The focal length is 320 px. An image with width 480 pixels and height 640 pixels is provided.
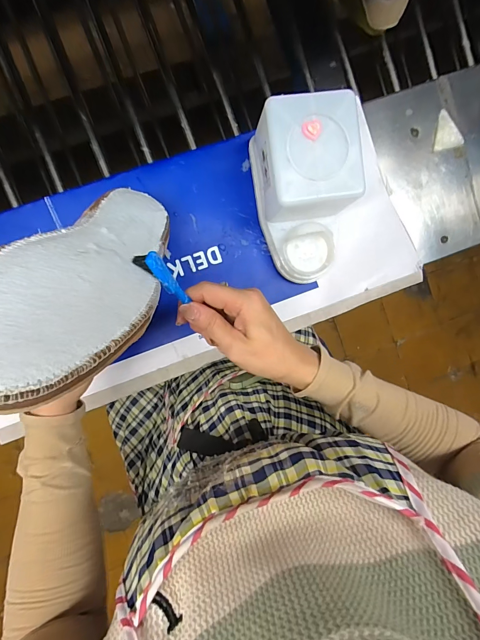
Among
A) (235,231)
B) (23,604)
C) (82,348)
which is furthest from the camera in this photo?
(235,231)

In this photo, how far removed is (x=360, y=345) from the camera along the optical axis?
1282mm

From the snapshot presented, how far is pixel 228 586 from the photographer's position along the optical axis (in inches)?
6.78

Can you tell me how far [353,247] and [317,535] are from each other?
0.359 m

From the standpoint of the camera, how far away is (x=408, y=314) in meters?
1.302

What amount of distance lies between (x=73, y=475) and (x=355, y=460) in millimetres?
250

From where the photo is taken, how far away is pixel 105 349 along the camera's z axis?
179 mm

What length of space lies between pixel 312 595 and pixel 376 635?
0.029 meters

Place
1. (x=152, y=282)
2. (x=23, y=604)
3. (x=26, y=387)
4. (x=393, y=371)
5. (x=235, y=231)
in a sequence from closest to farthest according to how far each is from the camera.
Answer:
(x=26, y=387) → (x=152, y=282) → (x=23, y=604) → (x=235, y=231) → (x=393, y=371)

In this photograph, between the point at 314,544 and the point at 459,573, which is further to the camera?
the point at 314,544

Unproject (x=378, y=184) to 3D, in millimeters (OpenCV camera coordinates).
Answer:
(191, -187, 446)

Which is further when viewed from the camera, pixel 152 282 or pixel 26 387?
pixel 152 282

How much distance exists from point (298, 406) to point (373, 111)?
16.45 inches

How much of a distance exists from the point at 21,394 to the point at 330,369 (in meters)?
0.236

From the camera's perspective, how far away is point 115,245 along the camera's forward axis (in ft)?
0.837

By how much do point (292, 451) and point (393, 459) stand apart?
0.226 ft

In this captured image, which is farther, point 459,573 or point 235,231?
point 235,231

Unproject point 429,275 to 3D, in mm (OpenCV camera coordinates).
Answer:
(775, -182, 1322)

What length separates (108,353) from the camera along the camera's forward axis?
0.181 m

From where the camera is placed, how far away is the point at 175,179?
41.2 cm

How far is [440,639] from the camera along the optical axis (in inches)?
5.45

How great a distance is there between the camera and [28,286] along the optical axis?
18.1 centimetres

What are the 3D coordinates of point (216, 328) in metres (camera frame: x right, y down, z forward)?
(-0.020, 0.007, 0.275)
